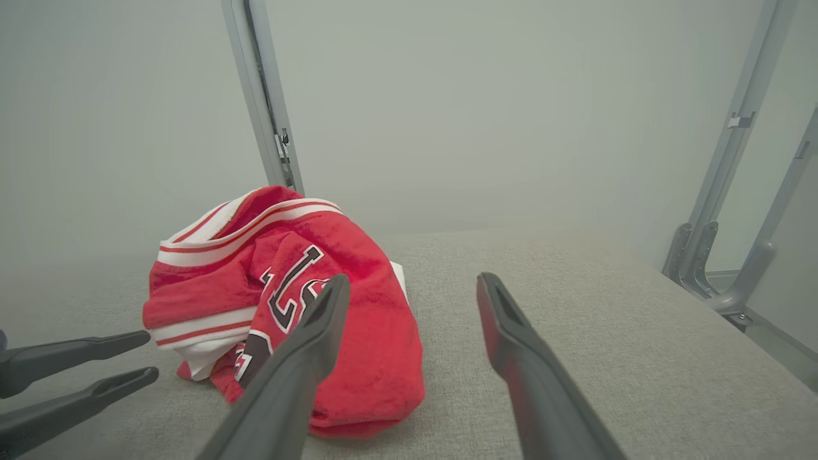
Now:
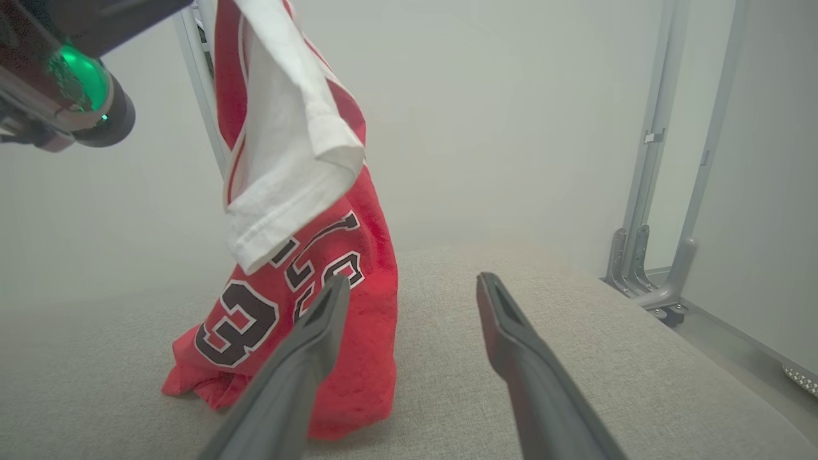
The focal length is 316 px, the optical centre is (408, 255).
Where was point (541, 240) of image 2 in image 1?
[593, 229]
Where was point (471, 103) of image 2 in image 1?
[533, 68]
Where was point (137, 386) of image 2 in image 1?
[151, 365]
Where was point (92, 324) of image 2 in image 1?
[114, 287]
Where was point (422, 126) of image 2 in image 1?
[474, 91]
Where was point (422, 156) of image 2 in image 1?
[471, 127]
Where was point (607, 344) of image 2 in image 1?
[702, 370]
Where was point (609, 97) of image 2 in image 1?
[696, 70]
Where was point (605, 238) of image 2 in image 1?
[666, 233]
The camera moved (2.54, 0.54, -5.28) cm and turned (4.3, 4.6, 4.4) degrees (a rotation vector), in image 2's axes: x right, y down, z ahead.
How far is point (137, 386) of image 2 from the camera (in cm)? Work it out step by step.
In image 1: (151, 365)
Lens distortion: too large to triangulate
Estimated depth: about 28.4 cm
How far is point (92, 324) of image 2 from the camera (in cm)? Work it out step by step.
In image 1: (114, 287)
Lens distortion: too large to triangulate
Estimated depth: about 39.5 cm
